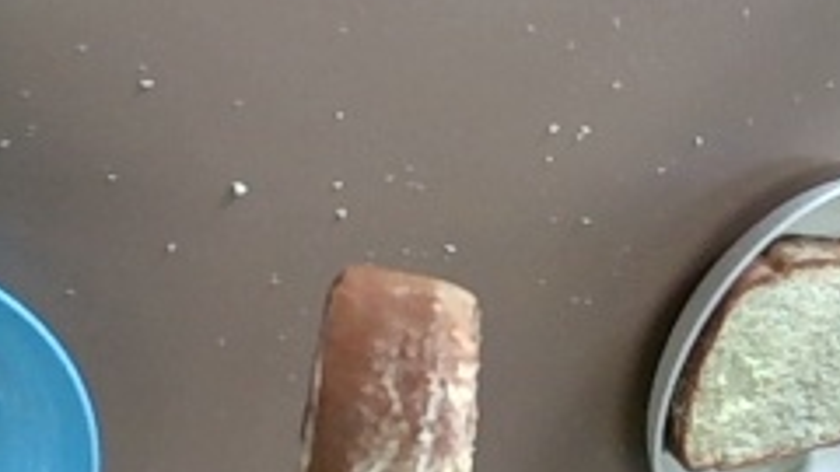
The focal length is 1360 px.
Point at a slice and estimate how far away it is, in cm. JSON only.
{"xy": [782, 365], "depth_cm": 60.4}
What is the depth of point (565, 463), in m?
0.59
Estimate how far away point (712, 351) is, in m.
0.57
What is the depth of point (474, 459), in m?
0.56
